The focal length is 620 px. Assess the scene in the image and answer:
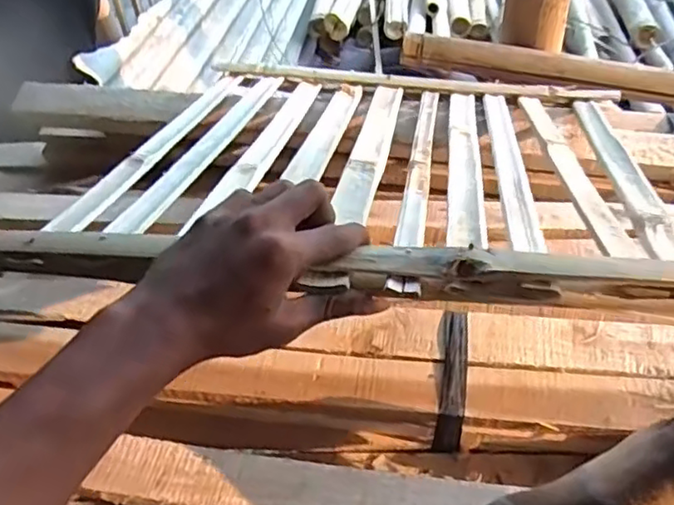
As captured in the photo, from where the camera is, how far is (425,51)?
79.2 cm

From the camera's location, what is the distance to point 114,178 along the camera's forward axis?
52.5cm

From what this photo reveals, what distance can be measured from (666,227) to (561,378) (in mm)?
174

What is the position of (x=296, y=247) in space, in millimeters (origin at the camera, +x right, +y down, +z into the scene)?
(-22, -3, 349)

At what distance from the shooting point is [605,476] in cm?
42.0

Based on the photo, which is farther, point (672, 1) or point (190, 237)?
point (672, 1)

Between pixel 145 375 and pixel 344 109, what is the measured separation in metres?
0.44

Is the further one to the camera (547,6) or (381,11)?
(381,11)

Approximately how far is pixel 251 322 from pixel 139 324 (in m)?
0.06

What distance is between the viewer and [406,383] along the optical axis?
0.55 metres

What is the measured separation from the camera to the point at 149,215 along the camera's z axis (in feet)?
1.52

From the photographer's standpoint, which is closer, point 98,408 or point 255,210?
point 98,408

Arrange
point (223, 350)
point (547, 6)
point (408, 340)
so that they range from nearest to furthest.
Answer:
1. point (223, 350)
2. point (408, 340)
3. point (547, 6)

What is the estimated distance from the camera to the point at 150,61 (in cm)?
118.5

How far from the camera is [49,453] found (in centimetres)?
29.8

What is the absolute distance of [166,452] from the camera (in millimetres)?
547

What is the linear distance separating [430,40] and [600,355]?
0.45 metres

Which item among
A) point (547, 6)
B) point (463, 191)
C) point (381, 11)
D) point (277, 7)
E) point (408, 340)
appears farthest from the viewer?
point (381, 11)

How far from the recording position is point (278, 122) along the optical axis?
644 mm

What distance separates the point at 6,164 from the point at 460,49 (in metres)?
0.61

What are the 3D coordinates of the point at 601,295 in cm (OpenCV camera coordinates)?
(15.6, 2.5, 35.7)

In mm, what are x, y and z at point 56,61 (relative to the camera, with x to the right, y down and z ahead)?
(-408, -279, 938)
